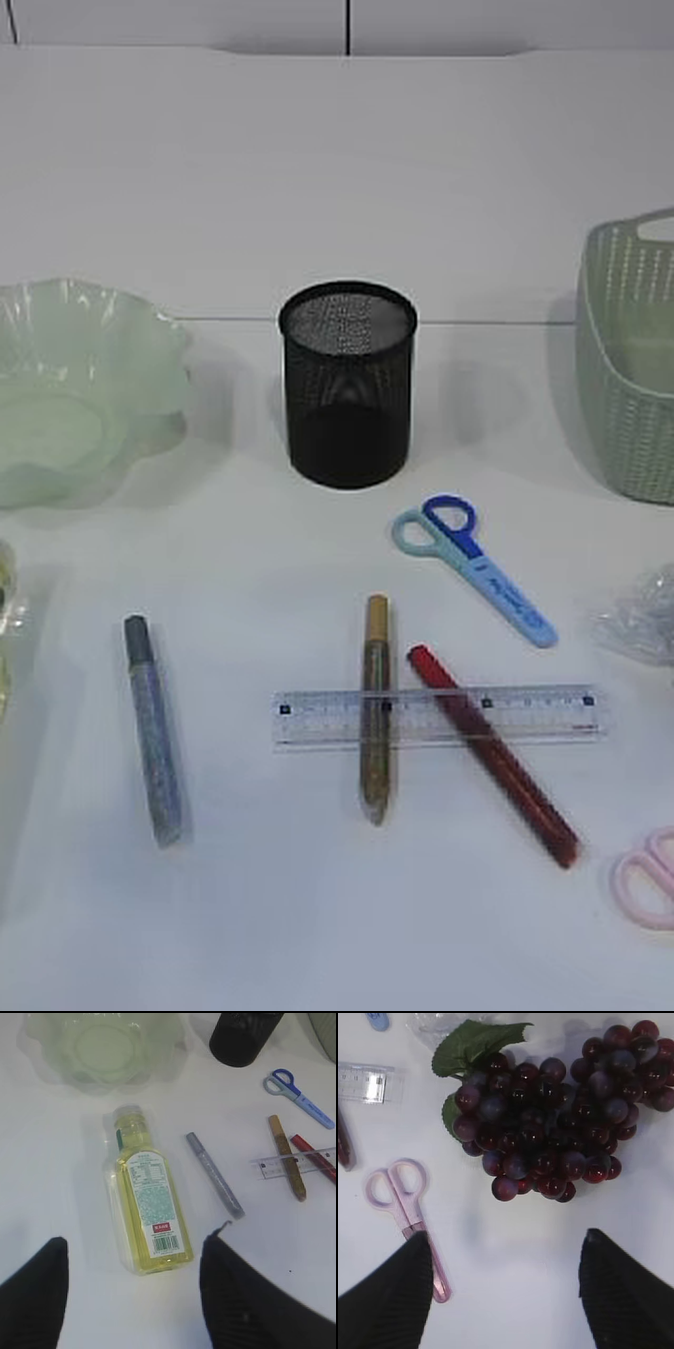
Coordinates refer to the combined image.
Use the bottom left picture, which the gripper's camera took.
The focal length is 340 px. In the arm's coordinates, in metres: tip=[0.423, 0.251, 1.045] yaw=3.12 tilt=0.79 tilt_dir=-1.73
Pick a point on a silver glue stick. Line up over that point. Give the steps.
Silver glue stick: at (213, 1173)
Where the gripper would land: (95, 1300)
Error right in the picture ~ 0.146 m
Error up in the picture ~ 0.157 m
Picture right, in the arm's axes = (cos(yaw), sin(yaw)) = (cos(3.12), sin(3.12)) = (-1.000, 0.022)
Picture up, in the arm's axes = (-sin(yaw), cos(yaw)) = (-0.022, -1.000)
Move = error right * picture right + error up * picture up = 0.146 * (-1.000, 0.022) + 0.157 * (-0.022, -1.000) = (-0.149, -0.154) m
Goal = tip + move = (0.423, 0.251) + (-0.149, -0.154) = (0.274, 0.097) m
Distance to move = sqrt((-0.149)**2 + (-0.154)**2) = 0.214 m
Lined up before moving (within 0.02 m)? 0.214 >= 0.02, so no
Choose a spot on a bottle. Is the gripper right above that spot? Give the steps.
Bottle: at (146, 1199)
Where the gripper would land: (95, 1300)
Error right in the picture ~ 0.046 m
Error up in the picture ~ 0.099 m
Picture right, in the arm's axes = (cos(yaw), sin(yaw)) = (cos(3.12), sin(3.12)) = (-1.000, 0.022)
Picture up, in the arm's axes = (-sin(yaw), cos(yaw)) = (-0.022, -1.000)
Move = error right * picture right + error up * picture up = 0.046 * (-1.000, 0.022) + 0.099 * (-0.022, -1.000) = (-0.048, -0.098) m
Goal = tip + move = (0.423, 0.251) + (-0.048, -0.098) = (0.375, 0.153) m
Distance to move = sqrt((-0.048)**2 + (-0.098)**2) = 0.109 m
Lined up (within 0.02 m)? 0.109 >= 0.02, so no
